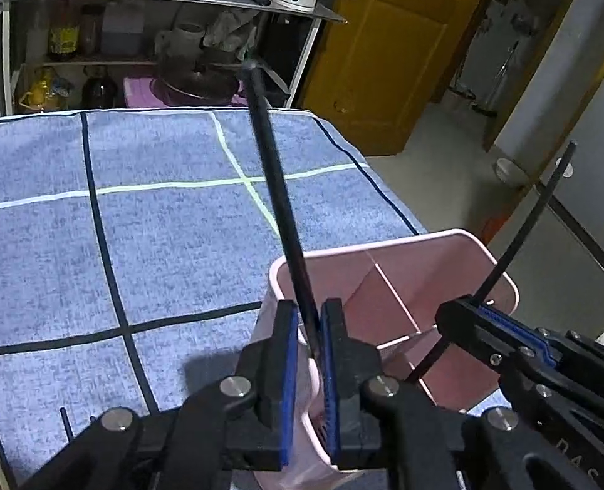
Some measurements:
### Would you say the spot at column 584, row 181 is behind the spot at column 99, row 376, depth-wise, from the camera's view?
Yep.

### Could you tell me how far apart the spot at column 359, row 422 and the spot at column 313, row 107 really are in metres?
1.602

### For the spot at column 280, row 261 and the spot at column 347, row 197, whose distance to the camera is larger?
spot at column 347, row 197

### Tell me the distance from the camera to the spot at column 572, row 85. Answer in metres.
2.024

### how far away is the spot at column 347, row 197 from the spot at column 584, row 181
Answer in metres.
0.835

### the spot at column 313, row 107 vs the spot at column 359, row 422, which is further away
spot at column 313, row 107

